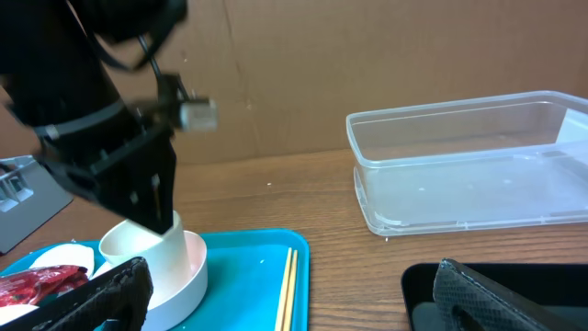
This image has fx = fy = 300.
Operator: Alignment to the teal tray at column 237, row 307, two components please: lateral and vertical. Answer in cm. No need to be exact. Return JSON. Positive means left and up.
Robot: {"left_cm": 6, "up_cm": -19}
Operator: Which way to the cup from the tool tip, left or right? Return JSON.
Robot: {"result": "left"}
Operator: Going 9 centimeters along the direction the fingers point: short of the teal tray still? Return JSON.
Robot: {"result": true}
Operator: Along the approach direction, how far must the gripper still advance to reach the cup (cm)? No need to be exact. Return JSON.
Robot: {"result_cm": 16}
